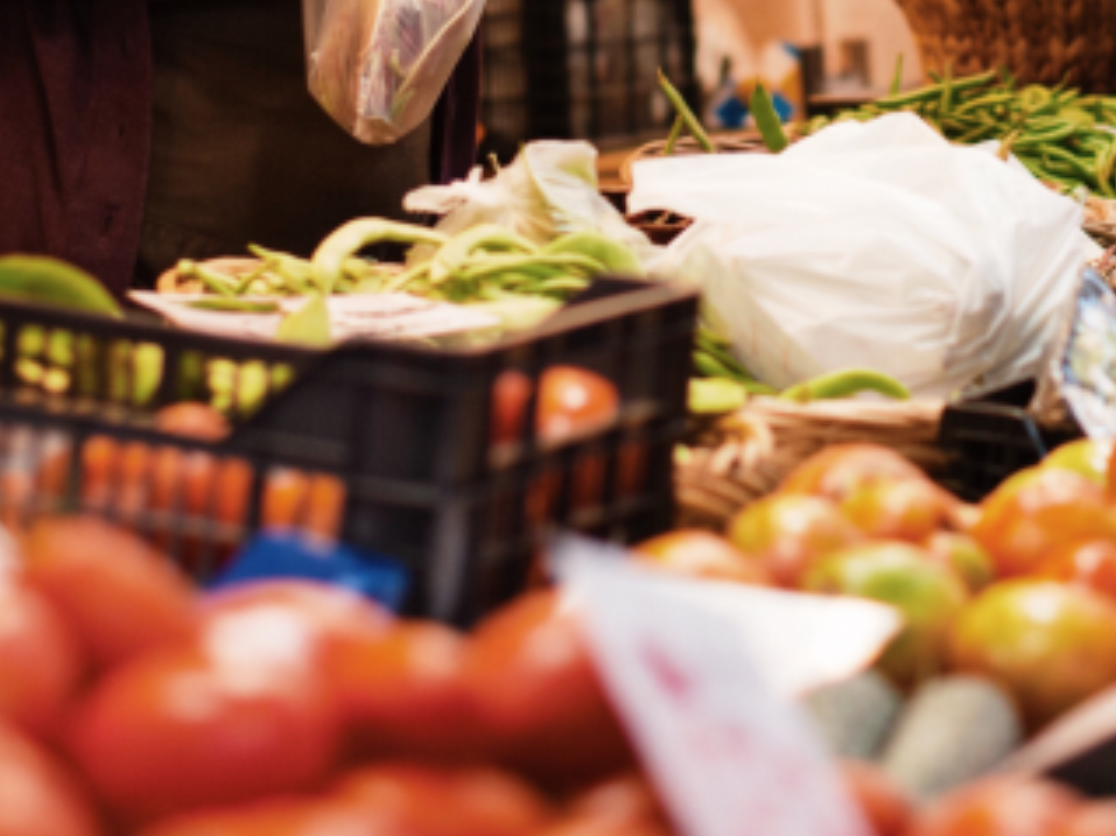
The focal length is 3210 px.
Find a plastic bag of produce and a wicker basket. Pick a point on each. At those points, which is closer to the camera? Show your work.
Plastic bag of produce: pixel (876, 257), depth ~ 186.7 cm
Wicker basket: pixel (1089, 15), depth ~ 274.6 cm
Comparison: 186.7 < 274.6
Closer to the camera: plastic bag of produce
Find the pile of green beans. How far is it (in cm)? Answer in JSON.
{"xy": [1096, 134], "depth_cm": 245.1}
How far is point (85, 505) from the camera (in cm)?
151.3
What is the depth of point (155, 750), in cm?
133.1
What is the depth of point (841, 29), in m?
3.763
